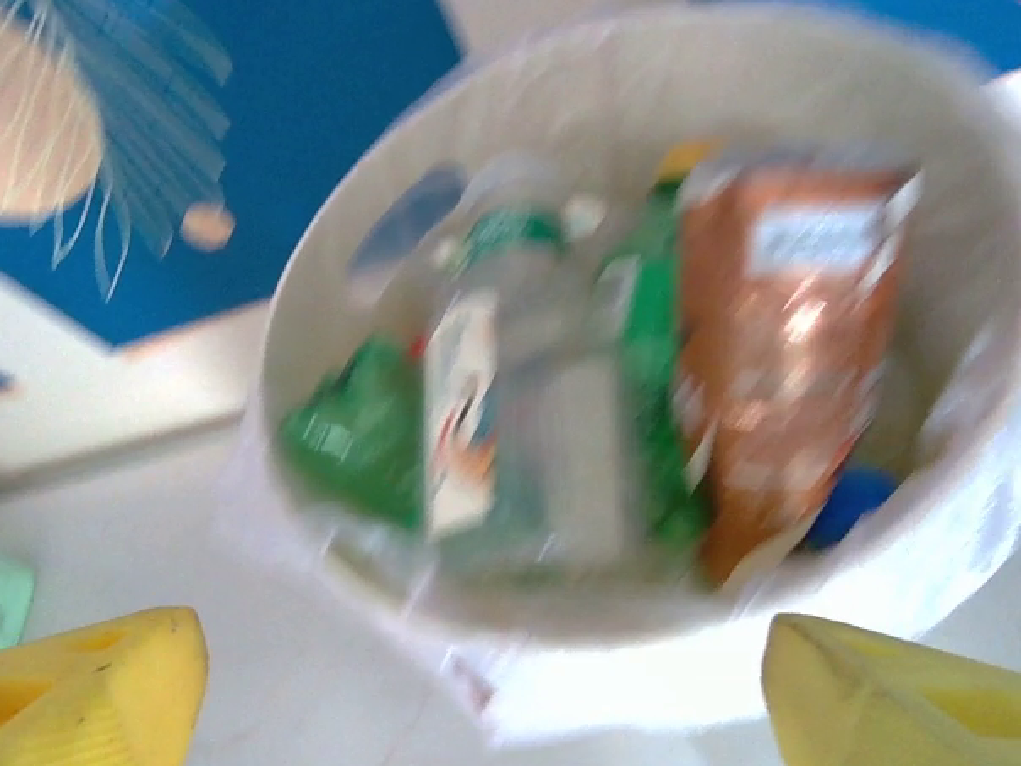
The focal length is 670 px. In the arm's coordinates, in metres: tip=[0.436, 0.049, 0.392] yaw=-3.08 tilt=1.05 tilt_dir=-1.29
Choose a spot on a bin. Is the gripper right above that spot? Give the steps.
Bin: at (616, 677)
Spot straight below the gripper: (633, 726)
Offset right in the picture ≈ 0.001 m
Offset up in the picture ≈ 0.010 m
Picture right, in the arm's axes = (cos(yaw), sin(yaw)) = (cos(-3.08), sin(-3.08)) = (-0.998, -0.062)
Picture up, in the arm's axes = (-sin(yaw), cos(yaw)) = (0.062, -0.998)
Move = offset right × picture right + offset up × picture up = 0.001 × (-0.998, -0.062) + 0.010 × (0.062, -0.998) = (0.000, -0.010) m
Target = tip + move = (0.436, 0.049) + (0.000, -0.010) = (0.436, 0.039) m
Distance to move = √(0.000² + (-0.010)²) = 0.010 m
Lined up (within 0.02 m)? 0.010 < 0.02, so yes
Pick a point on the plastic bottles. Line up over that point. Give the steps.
Plastic bottles: at (529, 440)
Spot straight below the gripper: (633, 726)
Offset right in the picture ≈ -0.015 m
Offset up in the picture ≈ 0.074 m
Picture right, in the arm's axes = (cos(yaw), sin(yaw)) = (cos(-3.08), sin(-3.08)) = (-0.998, -0.062)
Picture up, in the arm's axes = (-sin(yaw), cos(yaw)) = (0.062, -0.998)
Move = offset right × picture right + offset up × picture up = -0.015 × (-0.998, -0.062) + 0.074 × (0.062, -0.998) = (0.020, -0.073) m
Target = tip + move = (0.436, 0.049) + (0.020, -0.073) = (0.456, -0.024) m
Distance to move = √(0.020² + (-0.073)²) = 0.076 m
Already lined up (within 0.02 m)? 0.076 ≥ 0.02, so no
